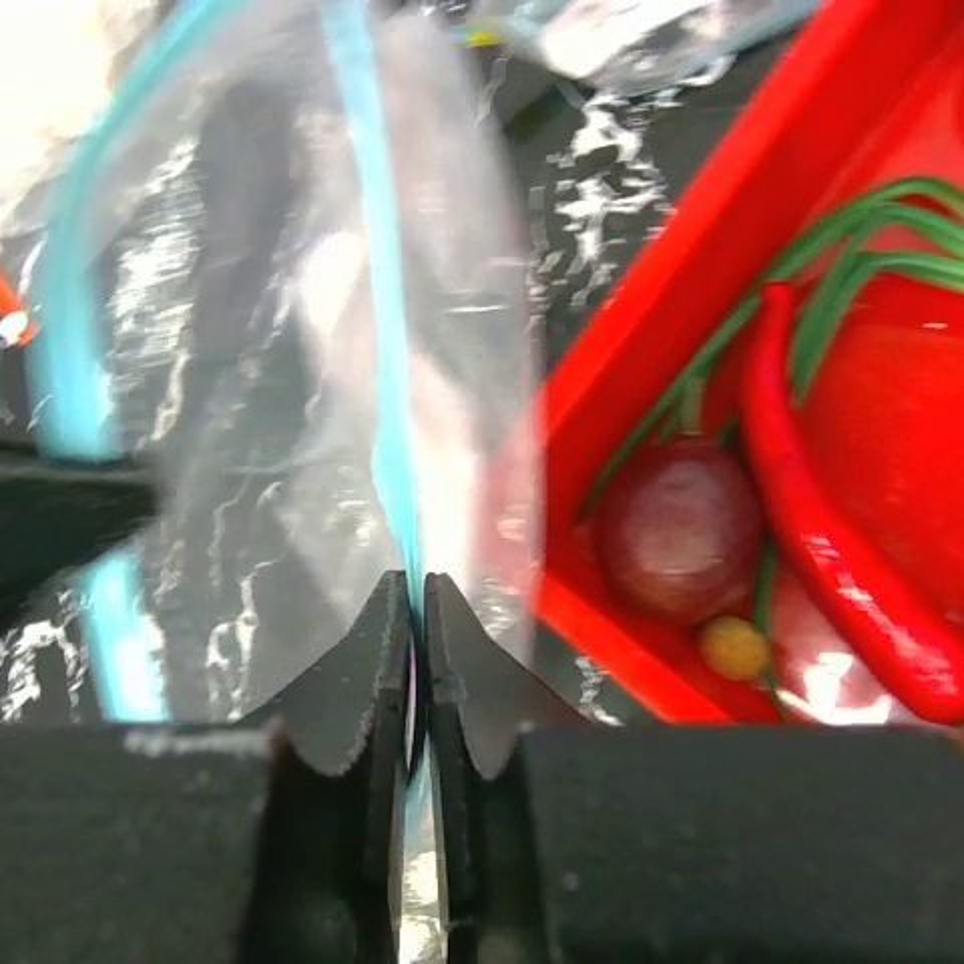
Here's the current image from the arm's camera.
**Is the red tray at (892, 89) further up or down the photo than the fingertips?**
up

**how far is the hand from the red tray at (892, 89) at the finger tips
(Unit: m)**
0.285 m

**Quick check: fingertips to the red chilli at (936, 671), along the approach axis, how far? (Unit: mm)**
34 mm

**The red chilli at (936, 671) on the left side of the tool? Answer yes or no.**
no

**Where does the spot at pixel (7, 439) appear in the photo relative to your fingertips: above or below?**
above

